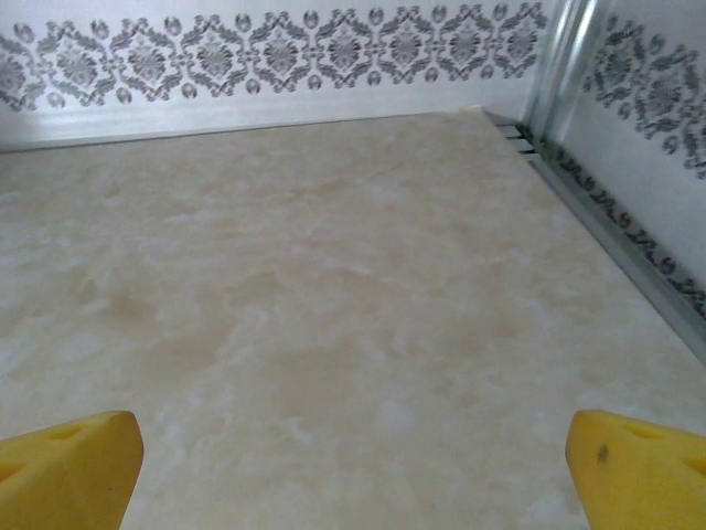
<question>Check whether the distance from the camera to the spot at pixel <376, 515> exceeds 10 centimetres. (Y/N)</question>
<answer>Y.</answer>
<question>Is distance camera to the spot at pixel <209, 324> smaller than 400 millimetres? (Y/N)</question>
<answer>Y.</answer>
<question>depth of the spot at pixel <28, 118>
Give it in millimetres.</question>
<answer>Approximately 395 millimetres.</answer>
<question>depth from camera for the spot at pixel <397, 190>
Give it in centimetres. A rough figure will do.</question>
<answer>Somewhere near 37 centimetres.</answer>
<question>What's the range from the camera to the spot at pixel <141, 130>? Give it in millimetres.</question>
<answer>Around 422 millimetres.</answer>
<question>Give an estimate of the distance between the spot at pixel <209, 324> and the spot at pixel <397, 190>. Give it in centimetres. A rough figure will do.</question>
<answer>My estimate is 19 centimetres.</answer>
